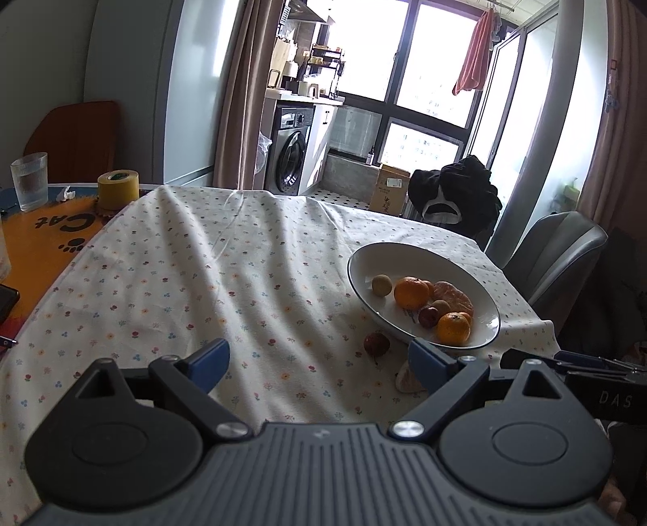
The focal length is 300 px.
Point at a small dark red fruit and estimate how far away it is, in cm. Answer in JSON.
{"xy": [376, 344], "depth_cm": 28.1}
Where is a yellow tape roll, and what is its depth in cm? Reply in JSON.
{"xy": [120, 185], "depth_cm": 41.2}
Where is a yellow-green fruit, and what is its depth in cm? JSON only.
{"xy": [380, 283], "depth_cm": 36.4}
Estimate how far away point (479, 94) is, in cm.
211.8
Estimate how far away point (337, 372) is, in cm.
26.5
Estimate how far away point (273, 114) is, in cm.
149.1
